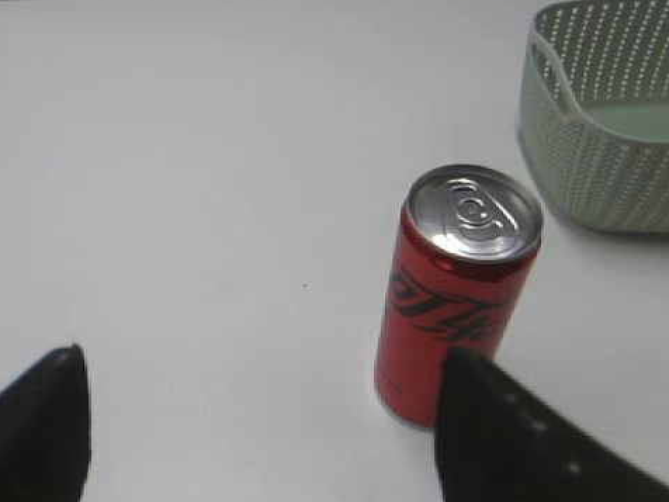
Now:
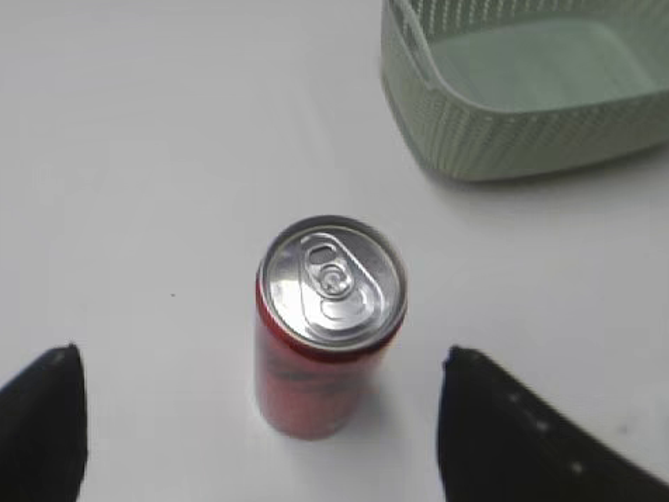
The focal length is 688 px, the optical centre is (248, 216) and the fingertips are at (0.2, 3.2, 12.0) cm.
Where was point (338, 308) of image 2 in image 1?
[477, 232]
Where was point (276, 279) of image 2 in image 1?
[421, 207]
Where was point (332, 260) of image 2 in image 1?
[472, 197]
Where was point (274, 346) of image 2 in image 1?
[413, 265]
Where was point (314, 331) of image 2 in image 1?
[454, 247]
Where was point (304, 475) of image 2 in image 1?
[417, 458]
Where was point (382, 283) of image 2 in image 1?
[517, 218]
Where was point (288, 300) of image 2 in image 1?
[432, 223]
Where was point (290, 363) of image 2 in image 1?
[427, 286]
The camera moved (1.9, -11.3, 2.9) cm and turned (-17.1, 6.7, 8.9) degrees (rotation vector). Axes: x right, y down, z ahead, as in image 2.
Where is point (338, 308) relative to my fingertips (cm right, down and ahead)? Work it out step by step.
Same point in image 1: (477, 232)
Lens distortion: small
Without the rotation = (477, 232) rotated by (17.1, -6.7, -8.9) degrees = (382, -5)
Parallax in y = -5 - 308 = -313 px
Pixels from centre = -5 - 216 = -221 px
Depth = (focal length * move down - pixels from centre * move ahead) / parallax = (688 * (-11.3) - (-221) * 2.9) / (-313) = (-7774.4 - (-640.9)) / (-313) = -7133.5 / (-313) = 22.8 cm
Right of the camera = (x - centre x) * depth / focal length = (338 - 248) * 22.8 / 688 = 3.0 cm
Down from the camera = (y - centre y) * depth / focal length = (308 - 216) * 22.8 / 688 = 3.0 cm
From the fingertips = (right, down, depth) - fingertips = (3.0, 3.0, 22.8) - (0.2, 3.2, 12.0) = (2.8, -0.2, 10.8) cm
Between the fingers? no
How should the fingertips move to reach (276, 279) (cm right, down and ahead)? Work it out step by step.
Same point in image 1: (421, 207)
Lens distortion: small
Without the rotation = (421, 207) rotated by (17.1, -6.7, -8.9) degrees = (324, -24)
Parallax in y = -24 - 279 = -303 px
Pixels from centre = -24 - 216 = -240 px
Depth = (focal length * move down - pixels from centre * move ahead) / parallax = (688 * (-11.3) - (-240) * 2.9) / (-303) = (-7774.4 - (-696)) / (-303) = -7078.4 / (-303) = 23.4 cm
Right of the camera = (x - centre x) * depth / focal length = (276 - 248) * 23.4 / 688 = 1.0 cm
Down from the camera = (y - centre y) * depth / focal length = (279 - 216) * 23.4 / 688 = 2.1 cm
From the fingertips = (right, down, depth) - fingertips = (1.0, 2.1, 23.4) - (0.2, 3.2, 12.0) = (0.8, -1.1, 11.4) cm
Between the fingers? no
